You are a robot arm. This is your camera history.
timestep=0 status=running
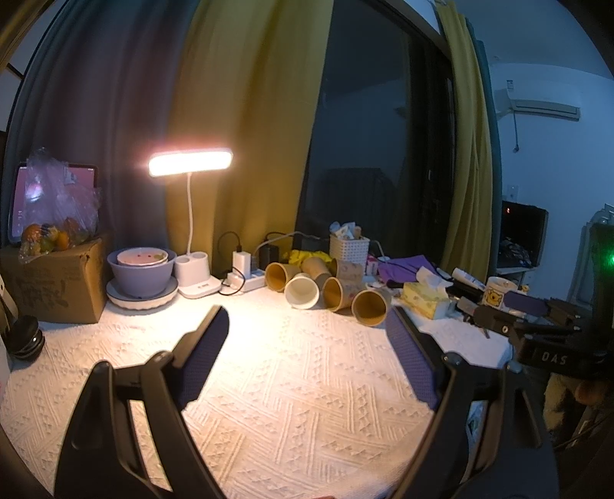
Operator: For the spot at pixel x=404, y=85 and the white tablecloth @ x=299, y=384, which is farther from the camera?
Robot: the spot at pixel x=404, y=85
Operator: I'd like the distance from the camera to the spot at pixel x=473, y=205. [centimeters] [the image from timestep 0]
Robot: 99.3 centimeters
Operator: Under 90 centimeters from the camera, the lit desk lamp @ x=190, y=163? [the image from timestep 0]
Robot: yes
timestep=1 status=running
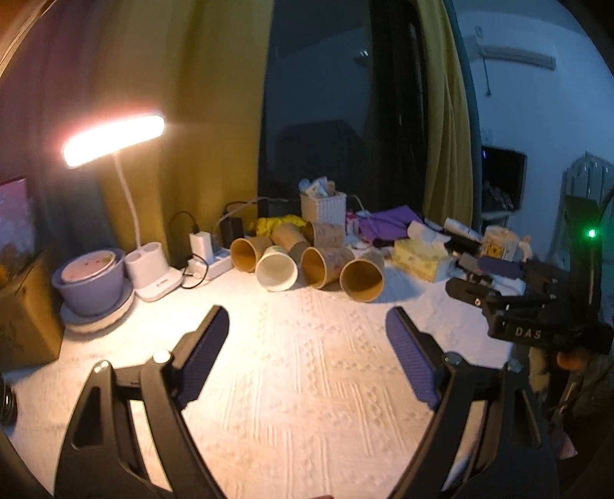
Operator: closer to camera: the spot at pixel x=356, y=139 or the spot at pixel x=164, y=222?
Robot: the spot at pixel x=164, y=222
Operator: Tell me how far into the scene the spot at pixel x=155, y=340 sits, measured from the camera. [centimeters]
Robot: 27.2 centimeters
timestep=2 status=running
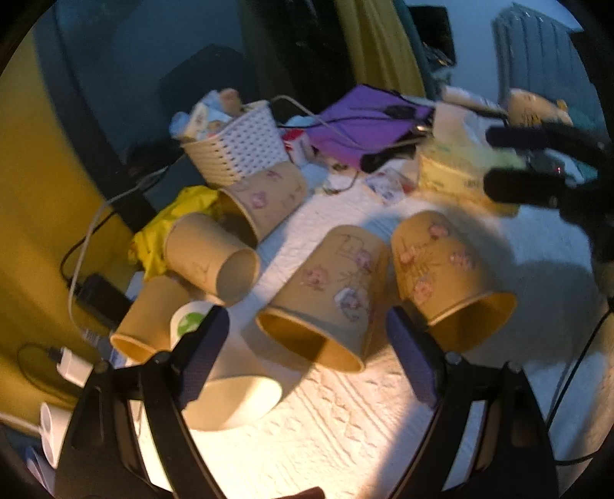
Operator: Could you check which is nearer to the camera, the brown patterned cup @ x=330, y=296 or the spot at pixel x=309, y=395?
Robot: the brown patterned cup @ x=330, y=296
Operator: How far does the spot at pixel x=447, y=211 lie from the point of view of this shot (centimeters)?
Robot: 20.2 centimeters
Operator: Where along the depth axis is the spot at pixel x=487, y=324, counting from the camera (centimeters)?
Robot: 11.3 centimeters
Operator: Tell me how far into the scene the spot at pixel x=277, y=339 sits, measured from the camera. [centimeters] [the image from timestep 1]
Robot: 30.0 centimeters
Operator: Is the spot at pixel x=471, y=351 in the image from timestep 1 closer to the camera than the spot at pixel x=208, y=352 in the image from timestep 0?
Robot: no
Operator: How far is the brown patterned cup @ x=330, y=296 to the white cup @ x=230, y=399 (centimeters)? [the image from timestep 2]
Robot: 10.2 centimeters
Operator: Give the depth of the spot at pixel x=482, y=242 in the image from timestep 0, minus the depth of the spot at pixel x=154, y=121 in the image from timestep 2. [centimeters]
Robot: 68.5 centimeters
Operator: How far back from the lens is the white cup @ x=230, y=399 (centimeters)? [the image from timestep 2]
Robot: 13.0 centimeters
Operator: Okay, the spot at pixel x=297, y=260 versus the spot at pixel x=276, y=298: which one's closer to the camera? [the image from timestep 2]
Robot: the spot at pixel x=276, y=298
